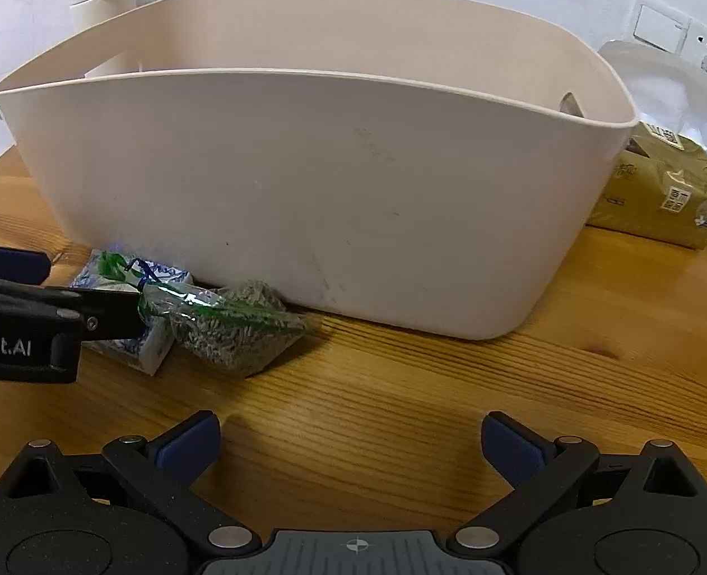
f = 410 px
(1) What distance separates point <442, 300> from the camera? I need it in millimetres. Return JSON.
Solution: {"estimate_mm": 155}
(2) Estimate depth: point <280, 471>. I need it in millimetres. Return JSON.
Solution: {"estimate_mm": 144}
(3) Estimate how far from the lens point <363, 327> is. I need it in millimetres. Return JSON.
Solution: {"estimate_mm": 188}
